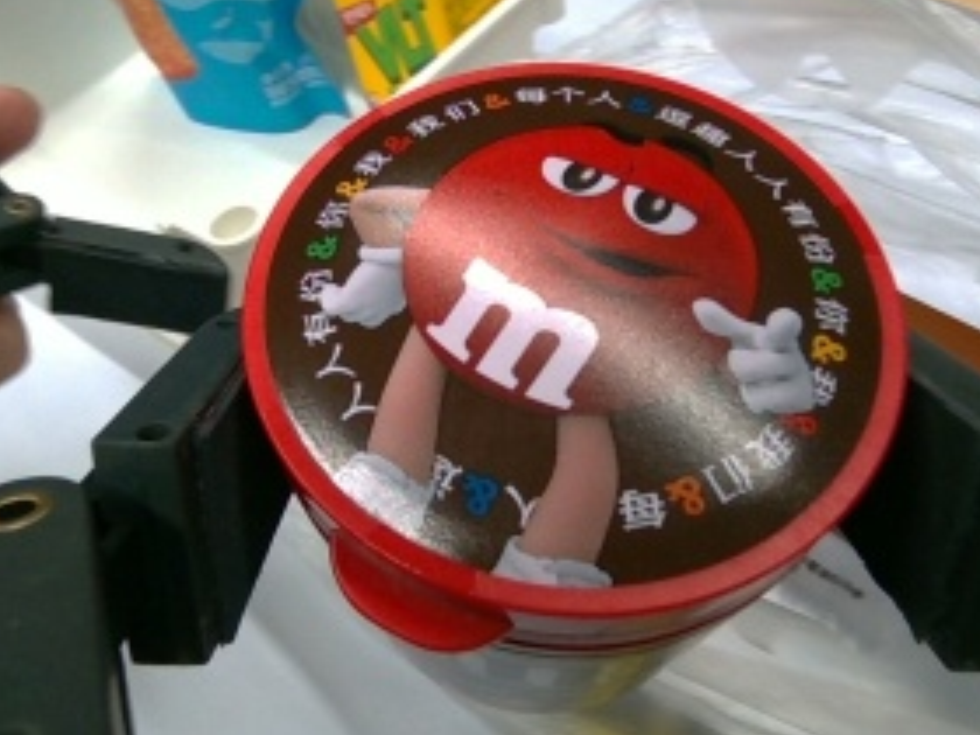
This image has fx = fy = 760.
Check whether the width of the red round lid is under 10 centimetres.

Yes.

